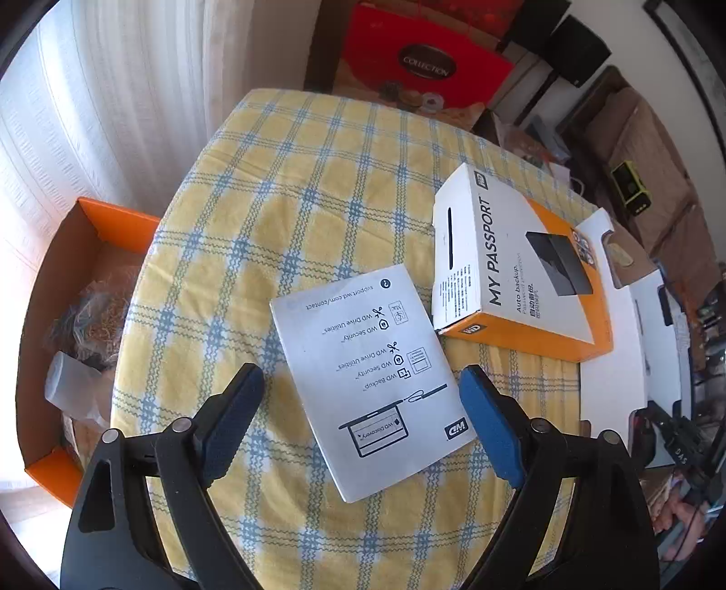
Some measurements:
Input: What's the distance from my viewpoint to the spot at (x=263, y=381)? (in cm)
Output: 11.7cm, roughly.
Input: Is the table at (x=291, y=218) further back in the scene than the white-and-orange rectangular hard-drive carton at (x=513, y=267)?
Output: yes
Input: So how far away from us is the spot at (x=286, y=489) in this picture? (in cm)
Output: The camera is 10.4cm from the spot at (x=286, y=489).
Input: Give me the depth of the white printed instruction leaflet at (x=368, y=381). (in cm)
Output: Roughly 13.1cm.
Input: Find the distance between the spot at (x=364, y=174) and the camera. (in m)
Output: That's 0.184m.
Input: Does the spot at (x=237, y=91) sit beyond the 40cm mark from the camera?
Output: no
